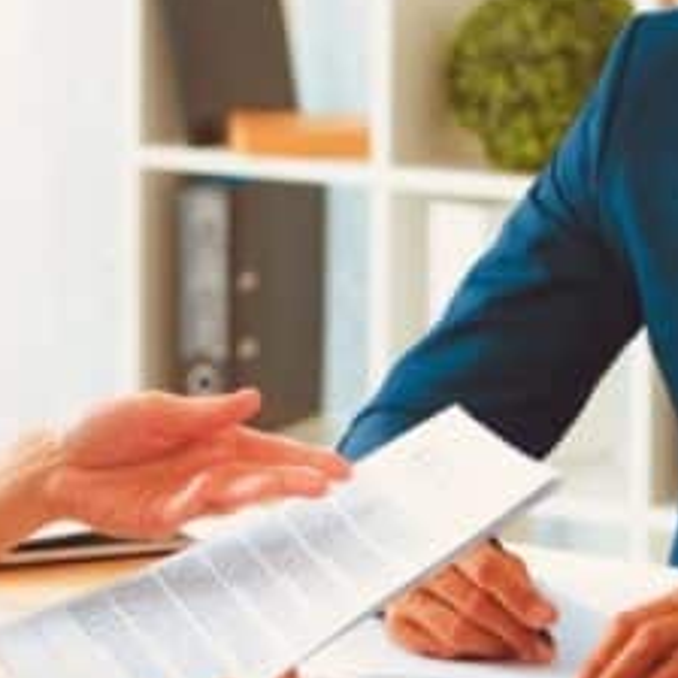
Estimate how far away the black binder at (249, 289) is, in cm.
448.8
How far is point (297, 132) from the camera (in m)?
4.395
